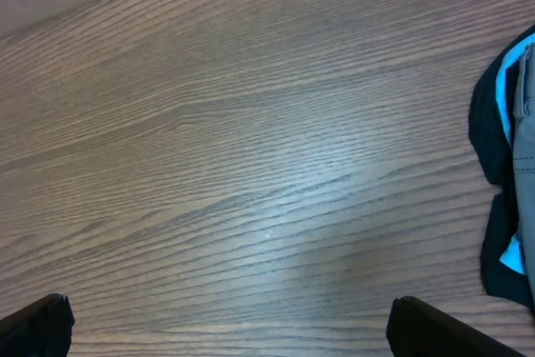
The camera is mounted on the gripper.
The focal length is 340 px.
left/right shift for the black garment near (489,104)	8.0 inches right
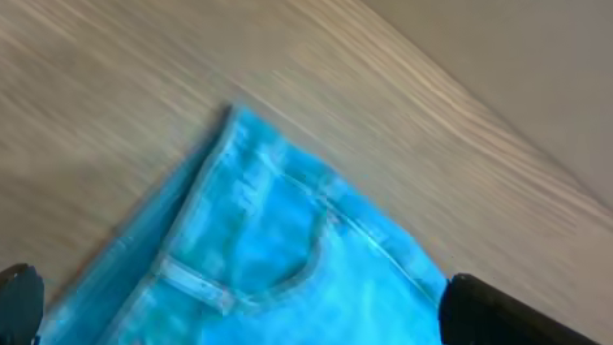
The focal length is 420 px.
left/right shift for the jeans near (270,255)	0.7 inches right
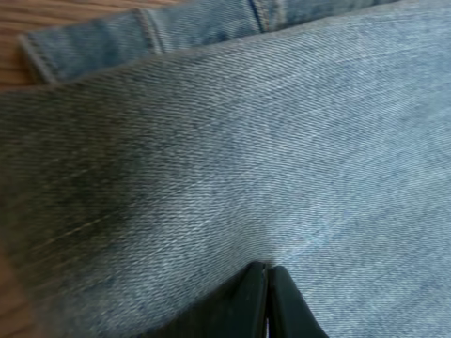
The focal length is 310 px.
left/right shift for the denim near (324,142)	1.0 inches right
